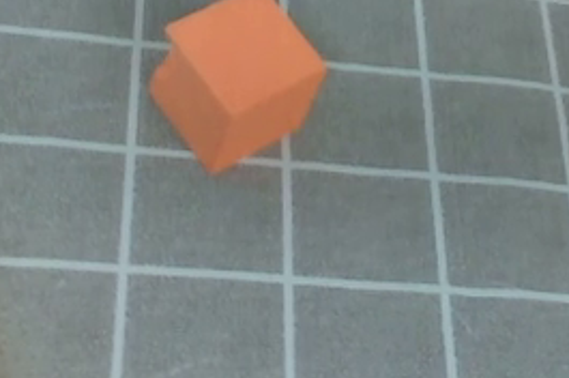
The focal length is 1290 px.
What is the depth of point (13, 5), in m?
0.420
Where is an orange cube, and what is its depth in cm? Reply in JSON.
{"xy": [235, 84], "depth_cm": 37.8}
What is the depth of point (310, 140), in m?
0.419
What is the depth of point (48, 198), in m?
0.385
